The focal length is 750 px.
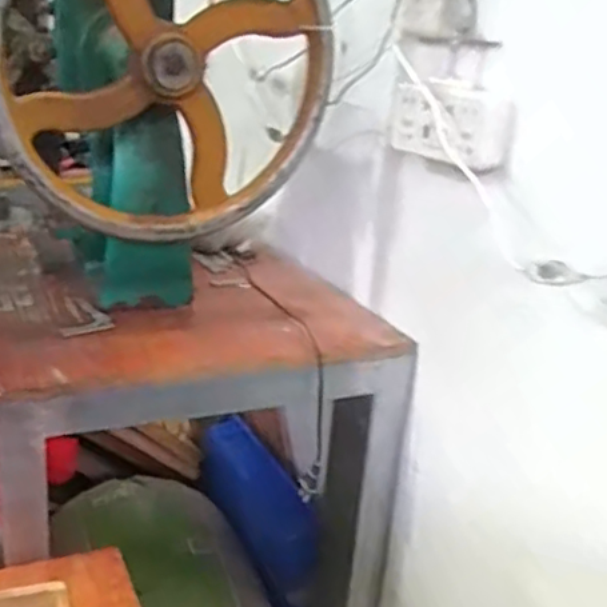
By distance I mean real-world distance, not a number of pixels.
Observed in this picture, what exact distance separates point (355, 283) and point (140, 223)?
1.243 ft

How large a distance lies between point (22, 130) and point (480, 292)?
20.77 inches

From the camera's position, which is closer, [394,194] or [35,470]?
[35,470]

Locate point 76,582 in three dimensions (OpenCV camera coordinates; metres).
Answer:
(-0.249, 0.307, 0.808)

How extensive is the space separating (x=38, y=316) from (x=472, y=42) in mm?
605

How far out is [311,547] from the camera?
1.21m

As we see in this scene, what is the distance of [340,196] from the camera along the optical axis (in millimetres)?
1105

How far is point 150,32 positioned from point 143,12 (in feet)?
0.07

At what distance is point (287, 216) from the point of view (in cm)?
123.0

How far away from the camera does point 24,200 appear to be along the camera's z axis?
176.0 centimetres

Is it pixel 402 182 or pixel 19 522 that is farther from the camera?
pixel 402 182

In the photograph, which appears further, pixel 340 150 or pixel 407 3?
pixel 340 150

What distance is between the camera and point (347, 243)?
1114 millimetres

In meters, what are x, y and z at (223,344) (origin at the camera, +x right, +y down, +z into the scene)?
(-0.099, 0.050, 0.915)

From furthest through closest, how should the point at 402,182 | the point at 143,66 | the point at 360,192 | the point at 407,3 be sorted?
1. the point at 360,192
2. the point at 402,182
3. the point at 407,3
4. the point at 143,66

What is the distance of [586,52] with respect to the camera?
0.70m

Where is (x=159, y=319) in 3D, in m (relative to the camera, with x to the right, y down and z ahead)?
(-0.186, 0.020, 0.953)

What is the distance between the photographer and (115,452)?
145.0cm

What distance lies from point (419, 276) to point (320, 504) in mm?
427

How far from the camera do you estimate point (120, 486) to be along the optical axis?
4.353ft

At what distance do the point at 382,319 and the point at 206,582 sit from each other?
19.11 inches

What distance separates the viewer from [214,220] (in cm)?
87.3

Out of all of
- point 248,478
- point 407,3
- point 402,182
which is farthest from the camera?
point 248,478
